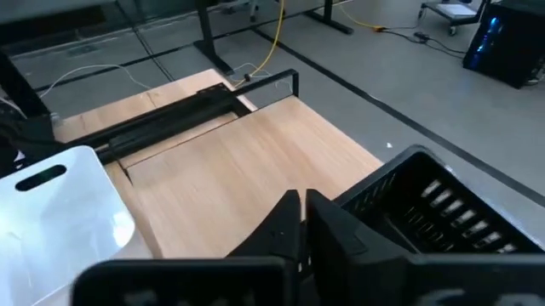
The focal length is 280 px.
### Range to point 505,23?
1.98 m

### Checking: how far is point 410,31 from my camera right now?
2.80 m

### What is the depth value of point 82,60?
2.47 m

### Could you check if point 9,263 is closer to the camera than 0.2 m?
No

